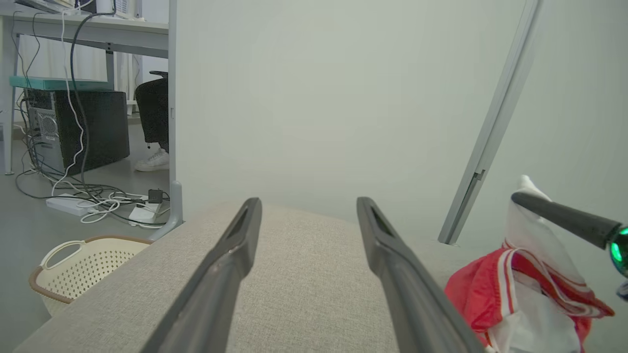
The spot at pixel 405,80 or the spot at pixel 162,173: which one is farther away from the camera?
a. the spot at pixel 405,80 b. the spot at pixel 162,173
b. the spot at pixel 162,173
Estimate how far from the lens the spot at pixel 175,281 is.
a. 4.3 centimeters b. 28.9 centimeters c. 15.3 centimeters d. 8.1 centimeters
b. 28.9 centimeters
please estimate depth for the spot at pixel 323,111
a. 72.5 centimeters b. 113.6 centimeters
a. 72.5 centimeters
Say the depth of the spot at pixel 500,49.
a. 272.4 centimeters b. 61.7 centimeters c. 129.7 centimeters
b. 61.7 centimeters
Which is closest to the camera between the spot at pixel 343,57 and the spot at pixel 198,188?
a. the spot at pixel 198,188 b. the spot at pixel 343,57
b. the spot at pixel 343,57
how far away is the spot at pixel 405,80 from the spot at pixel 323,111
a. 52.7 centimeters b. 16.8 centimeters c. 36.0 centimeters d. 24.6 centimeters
d. 24.6 centimeters
